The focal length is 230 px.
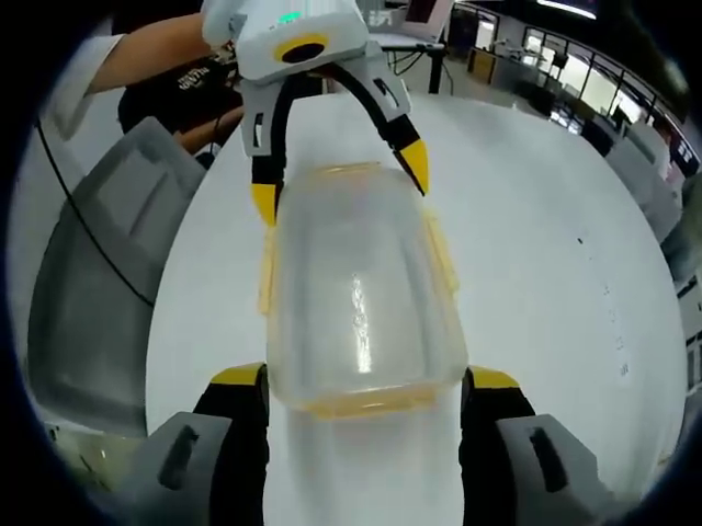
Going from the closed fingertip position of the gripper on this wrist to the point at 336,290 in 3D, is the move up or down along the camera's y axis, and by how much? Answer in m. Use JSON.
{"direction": "up", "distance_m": 0.039}

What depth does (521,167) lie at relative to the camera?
1.009 ft

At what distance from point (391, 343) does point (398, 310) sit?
23mm

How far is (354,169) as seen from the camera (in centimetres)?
19.9

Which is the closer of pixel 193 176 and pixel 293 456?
pixel 293 456

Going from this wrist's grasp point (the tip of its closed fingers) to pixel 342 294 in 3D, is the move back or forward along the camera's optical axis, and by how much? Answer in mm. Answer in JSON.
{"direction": "forward", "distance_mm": 32}

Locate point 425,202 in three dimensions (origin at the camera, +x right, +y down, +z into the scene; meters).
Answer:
(0.076, -0.076, 0.258)

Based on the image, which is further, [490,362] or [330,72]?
[490,362]

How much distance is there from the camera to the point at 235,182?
0.295 m

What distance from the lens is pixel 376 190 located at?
196mm

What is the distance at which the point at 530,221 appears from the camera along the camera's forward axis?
244mm

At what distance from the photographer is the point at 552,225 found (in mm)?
243

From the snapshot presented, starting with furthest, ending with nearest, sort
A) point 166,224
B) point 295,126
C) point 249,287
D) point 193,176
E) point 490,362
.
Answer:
point 295,126 > point 193,176 > point 166,224 > point 249,287 > point 490,362

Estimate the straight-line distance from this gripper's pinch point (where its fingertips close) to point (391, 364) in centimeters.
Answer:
0.9

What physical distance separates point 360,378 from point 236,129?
54.7 centimetres

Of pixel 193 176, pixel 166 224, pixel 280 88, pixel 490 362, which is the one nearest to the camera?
pixel 280 88

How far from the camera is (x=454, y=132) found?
1.159 ft

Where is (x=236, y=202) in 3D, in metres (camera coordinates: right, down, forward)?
(-0.166, -0.087, 0.273)

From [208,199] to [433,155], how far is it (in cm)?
34.2

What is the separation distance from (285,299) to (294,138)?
12.41 inches

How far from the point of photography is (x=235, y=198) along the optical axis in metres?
0.276

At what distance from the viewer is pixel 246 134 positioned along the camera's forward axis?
0.137 meters

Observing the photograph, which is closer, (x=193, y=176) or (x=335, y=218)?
(x=335, y=218)

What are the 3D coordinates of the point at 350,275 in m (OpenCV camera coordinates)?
(-0.007, 0.006, 0.167)

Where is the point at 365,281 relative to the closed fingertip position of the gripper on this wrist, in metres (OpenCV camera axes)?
(-0.007, -0.045, 0.036)

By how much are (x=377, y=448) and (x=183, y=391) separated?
0.619 ft

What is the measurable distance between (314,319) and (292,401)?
0.057 meters
